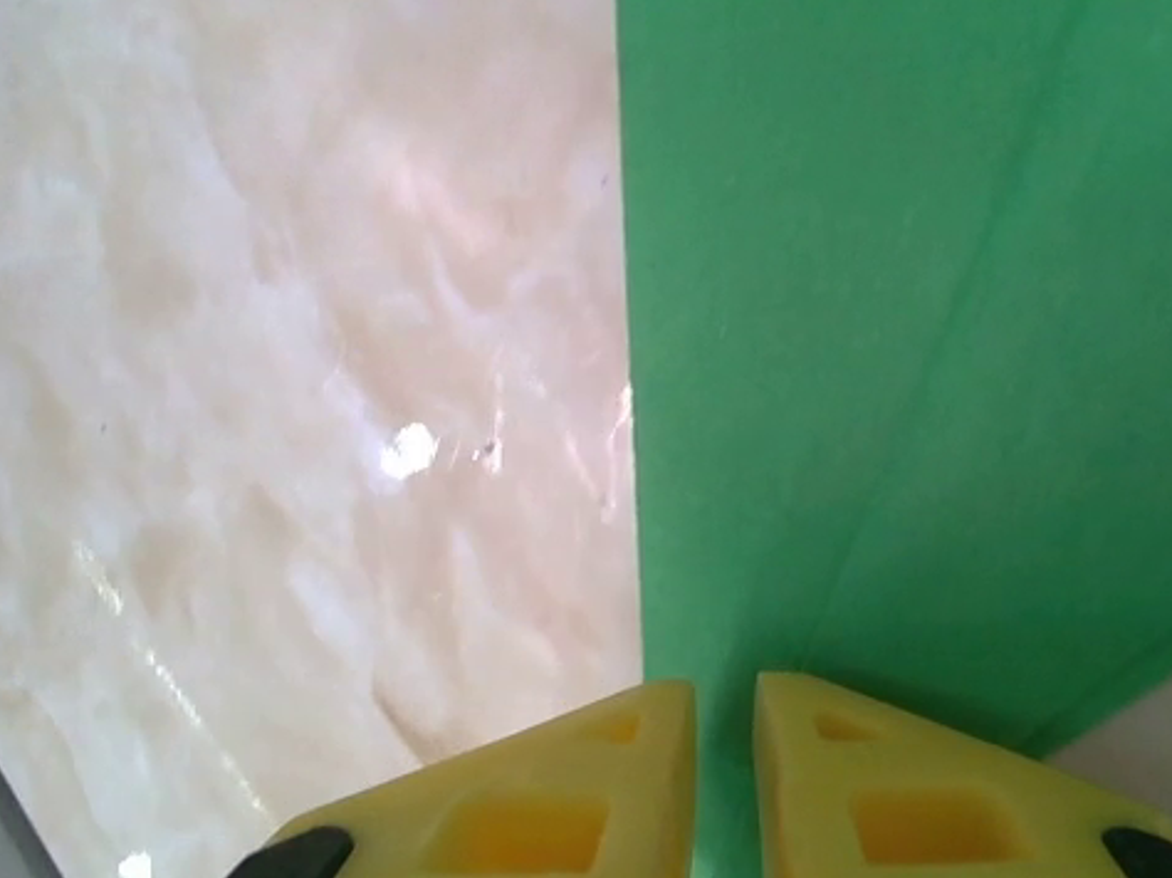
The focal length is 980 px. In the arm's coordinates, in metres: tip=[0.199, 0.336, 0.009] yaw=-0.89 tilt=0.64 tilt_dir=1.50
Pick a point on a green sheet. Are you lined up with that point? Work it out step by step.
Green sheet: at (1066, 100)
Going straight down, the gripper lands at: (749, 713)
Offset right in the image ≈ 0.030 m
Offset up in the image ≈ 0.057 m
Image right, in the arm's axes = (cos(yaw), sin(yaw)) = (cos(-0.89), sin(-0.89)) = (0.629, -0.777)
Image up, in the arm's axes = (-sin(yaw), cos(yaw)) = (0.777, 0.629)
Move = offset right × image right + offset up × image up = 0.030 × (0.629, -0.777) + 0.057 × (0.777, 0.629) = (0.063, 0.013) m
New position = tip + move = (0.199, 0.336) + (0.063, 0.013) = (0.262, 0.349) m
Length of the move = √(0.063² + 0.013²) = 0.064 m
Lined up (within 0.02 m)? 0.064 ≥ 0.02, so no
